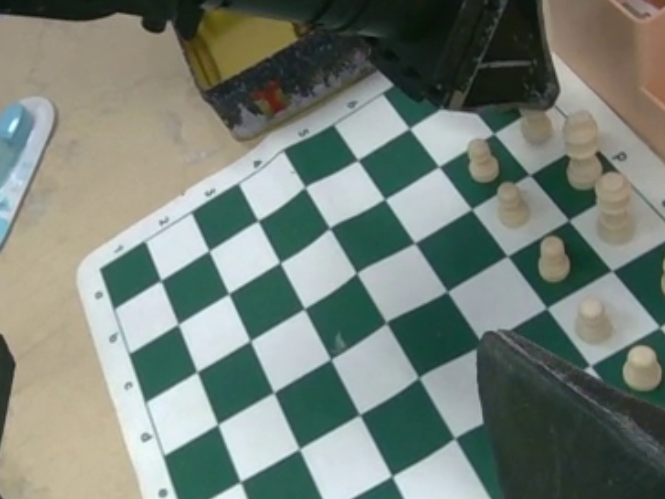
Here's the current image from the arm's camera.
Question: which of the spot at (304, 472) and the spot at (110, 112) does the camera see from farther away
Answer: The spot at (110, 112).

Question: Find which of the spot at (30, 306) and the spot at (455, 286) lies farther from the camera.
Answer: The spot at (30, 306).

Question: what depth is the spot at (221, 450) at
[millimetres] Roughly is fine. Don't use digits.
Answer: Four hundred thirty-four millimetres.

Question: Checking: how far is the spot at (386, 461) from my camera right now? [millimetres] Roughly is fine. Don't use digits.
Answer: Four hundred two millimetres.

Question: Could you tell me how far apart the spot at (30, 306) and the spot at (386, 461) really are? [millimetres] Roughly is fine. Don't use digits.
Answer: Two hundred eighty millimetres.

